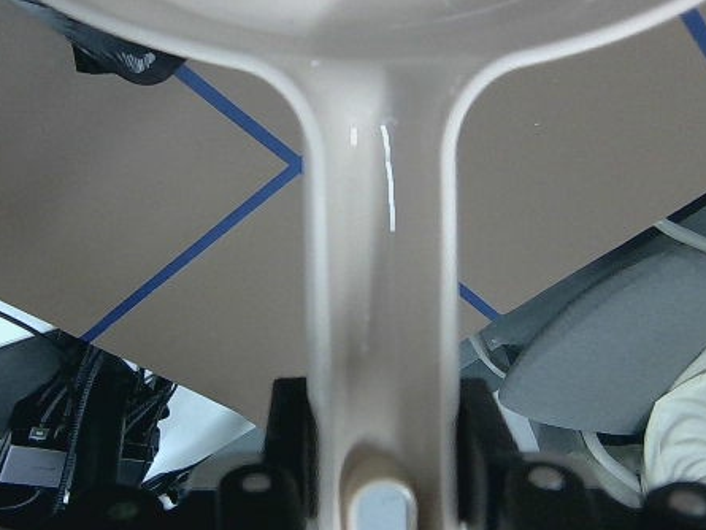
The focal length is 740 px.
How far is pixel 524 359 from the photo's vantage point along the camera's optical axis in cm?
127.3

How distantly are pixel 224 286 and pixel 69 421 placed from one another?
0.252 metres

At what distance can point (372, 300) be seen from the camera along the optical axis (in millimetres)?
153

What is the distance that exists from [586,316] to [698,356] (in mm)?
272

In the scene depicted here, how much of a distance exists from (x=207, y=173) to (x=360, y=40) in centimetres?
31.2

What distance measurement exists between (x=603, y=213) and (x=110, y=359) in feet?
1.499

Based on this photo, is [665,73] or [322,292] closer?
[322,292]

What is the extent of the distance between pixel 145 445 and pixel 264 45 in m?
0.664

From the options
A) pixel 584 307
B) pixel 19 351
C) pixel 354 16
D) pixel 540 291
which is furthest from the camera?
pixel 584 307

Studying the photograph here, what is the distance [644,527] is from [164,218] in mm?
439

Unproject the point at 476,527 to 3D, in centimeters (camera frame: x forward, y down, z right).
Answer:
(13.2, 4.6, 2.1)

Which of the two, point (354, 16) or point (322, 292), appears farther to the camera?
point (354, 16)

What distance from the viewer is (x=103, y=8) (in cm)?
15.1

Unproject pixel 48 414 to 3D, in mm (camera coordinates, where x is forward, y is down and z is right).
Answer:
(700, 142, -288)

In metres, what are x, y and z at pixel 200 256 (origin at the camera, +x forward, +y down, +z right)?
(0.535, -0.006, -0.110)

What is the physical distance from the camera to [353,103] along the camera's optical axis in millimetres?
152

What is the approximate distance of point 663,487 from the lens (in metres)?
0.110

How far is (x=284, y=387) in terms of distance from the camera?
0.486ft

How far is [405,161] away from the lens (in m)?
0.153

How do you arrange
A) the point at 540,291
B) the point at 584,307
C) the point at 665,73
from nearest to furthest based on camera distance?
the point at 665,73 → the point at 540,291 → the point at 584,307

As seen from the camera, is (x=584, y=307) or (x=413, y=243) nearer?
(x=413, y=243)

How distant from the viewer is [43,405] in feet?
2.312

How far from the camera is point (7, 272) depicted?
521 mm
